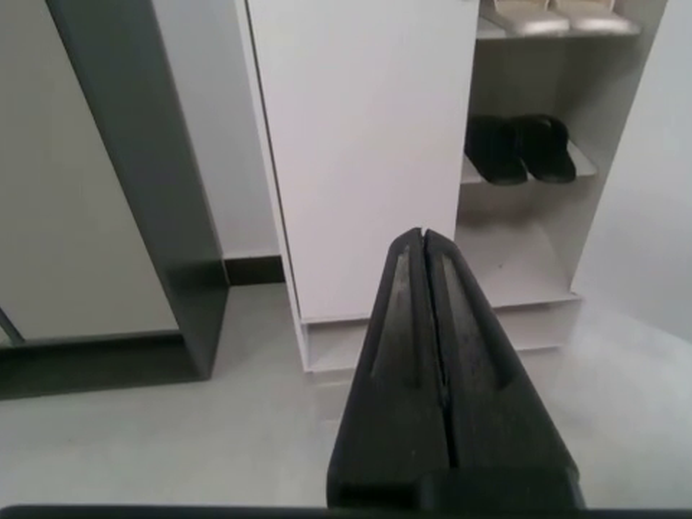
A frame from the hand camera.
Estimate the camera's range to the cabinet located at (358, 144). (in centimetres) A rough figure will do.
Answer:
About 56 cm
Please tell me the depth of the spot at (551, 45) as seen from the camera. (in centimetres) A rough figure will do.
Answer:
About 75 cm
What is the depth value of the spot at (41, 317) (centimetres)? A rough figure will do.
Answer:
About 71 cm
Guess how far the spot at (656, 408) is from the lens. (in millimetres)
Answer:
About 737 mm
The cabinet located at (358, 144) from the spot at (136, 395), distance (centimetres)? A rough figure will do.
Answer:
About 57 cm
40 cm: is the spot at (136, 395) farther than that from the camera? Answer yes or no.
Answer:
Yes
